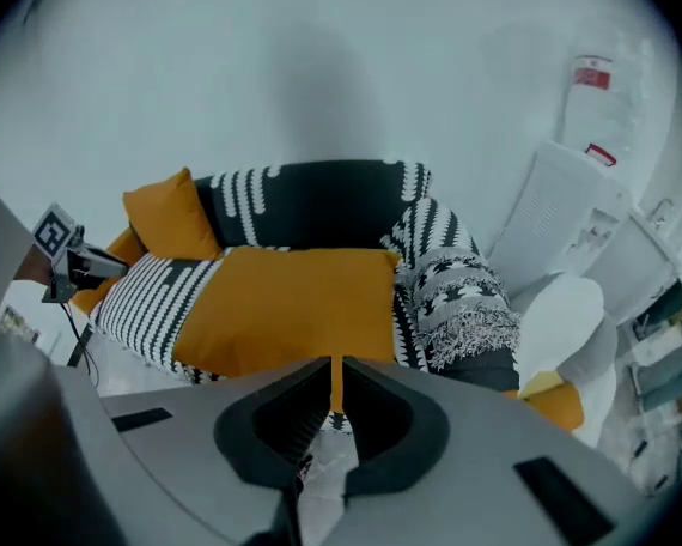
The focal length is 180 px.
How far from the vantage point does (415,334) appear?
38.2 centimetres

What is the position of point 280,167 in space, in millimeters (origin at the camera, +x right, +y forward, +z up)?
(-203, 538, 360)

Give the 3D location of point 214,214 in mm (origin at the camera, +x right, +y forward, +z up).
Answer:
(-515, 621, 235)

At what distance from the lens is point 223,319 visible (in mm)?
325

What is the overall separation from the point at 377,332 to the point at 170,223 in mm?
783

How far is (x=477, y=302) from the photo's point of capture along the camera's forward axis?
266 millimetres

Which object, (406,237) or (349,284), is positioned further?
(406,237)

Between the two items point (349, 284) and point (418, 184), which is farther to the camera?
point (418, 184)

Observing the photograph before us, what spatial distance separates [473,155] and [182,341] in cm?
97.3

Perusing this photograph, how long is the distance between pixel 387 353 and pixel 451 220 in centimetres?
36.6

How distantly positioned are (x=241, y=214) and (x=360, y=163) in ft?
1.56

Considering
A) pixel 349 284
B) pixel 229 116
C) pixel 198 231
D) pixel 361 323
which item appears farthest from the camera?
pixel 198 231

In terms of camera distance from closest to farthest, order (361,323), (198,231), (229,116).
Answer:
(361,323)
(229,116)
(198,231)

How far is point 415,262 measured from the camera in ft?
1.47

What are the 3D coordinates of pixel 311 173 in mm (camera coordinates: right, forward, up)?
(-92, 523, 318)

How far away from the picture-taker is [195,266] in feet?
2.02

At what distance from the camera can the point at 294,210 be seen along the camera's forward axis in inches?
23.30

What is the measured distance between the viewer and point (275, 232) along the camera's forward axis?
64.8 centimetres

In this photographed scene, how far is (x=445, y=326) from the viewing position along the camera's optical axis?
0.28 m

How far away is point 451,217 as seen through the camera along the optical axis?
43.4 cm

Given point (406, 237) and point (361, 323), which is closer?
point (361, 323)

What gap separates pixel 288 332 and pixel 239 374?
0.422 ft

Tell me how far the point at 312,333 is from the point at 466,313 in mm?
258
